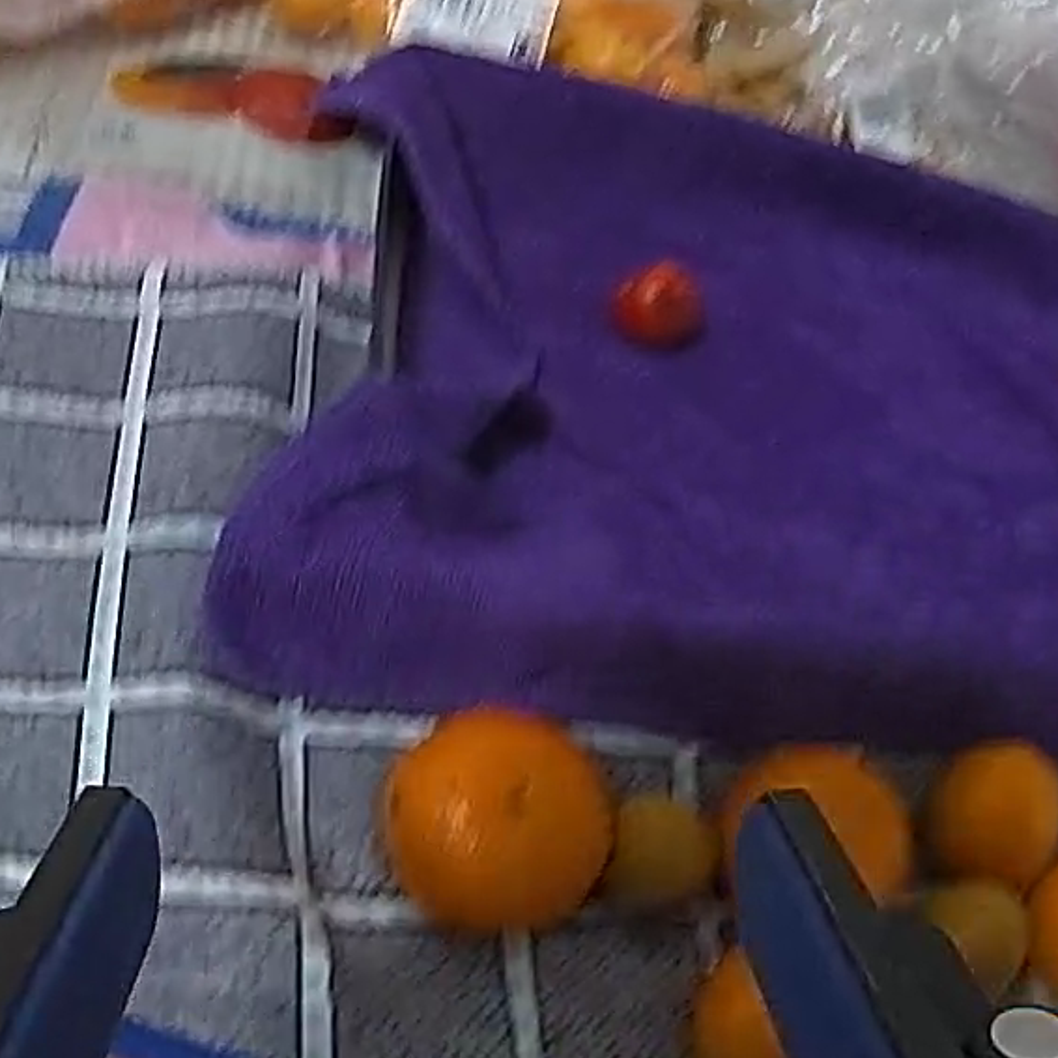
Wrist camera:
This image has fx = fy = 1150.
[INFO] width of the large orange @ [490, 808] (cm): 4.1
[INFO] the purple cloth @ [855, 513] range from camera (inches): 11.6
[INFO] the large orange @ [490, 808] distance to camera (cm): 19.4
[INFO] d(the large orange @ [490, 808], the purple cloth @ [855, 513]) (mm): 152
